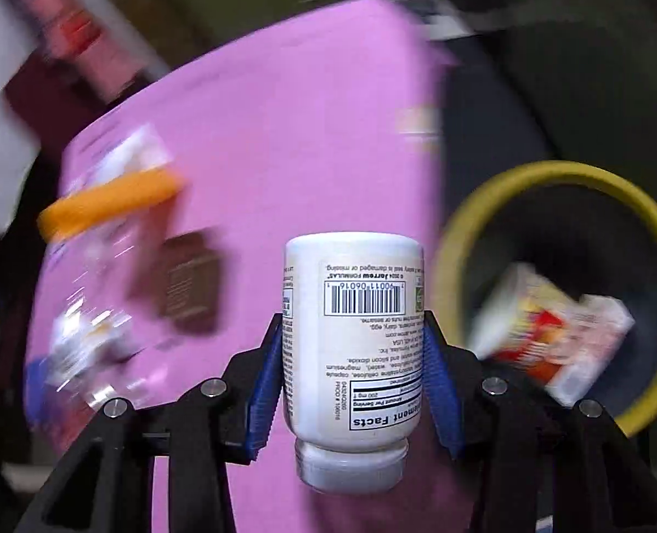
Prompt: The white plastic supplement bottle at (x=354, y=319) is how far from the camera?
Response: approx. 9.0 centimetres

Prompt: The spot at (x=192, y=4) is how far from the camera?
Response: approx. 124.3 centimetres

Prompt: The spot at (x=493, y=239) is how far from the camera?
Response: approx. 27.5 centimetres

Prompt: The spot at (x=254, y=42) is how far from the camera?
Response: approx. 32.8 centimetres

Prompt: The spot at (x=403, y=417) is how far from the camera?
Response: approx. 9.0 centimetres

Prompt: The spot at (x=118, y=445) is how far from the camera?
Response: approx. 5.8 centimetres

